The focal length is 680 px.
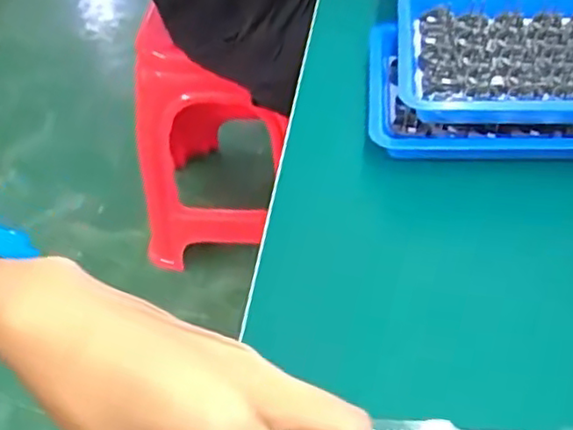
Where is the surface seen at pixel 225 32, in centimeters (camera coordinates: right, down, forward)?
(-8.4, -24.6, 92.0)

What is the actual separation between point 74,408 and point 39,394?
0.052ft

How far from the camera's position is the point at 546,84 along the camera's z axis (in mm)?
484

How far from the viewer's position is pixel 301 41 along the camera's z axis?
0.924m

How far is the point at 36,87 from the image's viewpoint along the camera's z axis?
195.7cm

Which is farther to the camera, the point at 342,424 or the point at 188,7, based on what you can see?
the point at 188,7

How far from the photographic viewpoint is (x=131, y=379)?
0.245 m

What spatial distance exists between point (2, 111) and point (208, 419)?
1.905m

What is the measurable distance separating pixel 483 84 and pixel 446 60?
0.038m

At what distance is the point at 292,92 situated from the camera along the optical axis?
0.984 meters

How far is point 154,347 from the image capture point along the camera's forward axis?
258 millimetres

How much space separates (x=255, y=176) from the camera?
4.789ft

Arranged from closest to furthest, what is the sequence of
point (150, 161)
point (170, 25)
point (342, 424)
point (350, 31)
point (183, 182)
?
1. point (342, 424)
2. point (350, 31)
3. point (170, 25)
4. point (150, 161)
5. point (183, 182)

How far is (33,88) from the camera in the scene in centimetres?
195.3

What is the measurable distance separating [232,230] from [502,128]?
0.788 metres

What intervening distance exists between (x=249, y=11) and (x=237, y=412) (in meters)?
0.724

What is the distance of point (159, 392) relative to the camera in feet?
0.796

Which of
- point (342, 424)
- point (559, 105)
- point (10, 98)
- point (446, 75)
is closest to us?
point (342, 424)

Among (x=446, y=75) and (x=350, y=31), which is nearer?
(x=446, y=75)

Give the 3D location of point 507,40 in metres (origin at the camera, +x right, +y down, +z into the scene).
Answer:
(0.168, -0.133, 0.523)

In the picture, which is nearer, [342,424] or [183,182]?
[342,424]

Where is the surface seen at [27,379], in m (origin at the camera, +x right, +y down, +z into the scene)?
(-0.099, 0.063, 0.255)

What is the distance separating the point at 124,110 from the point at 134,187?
223mm
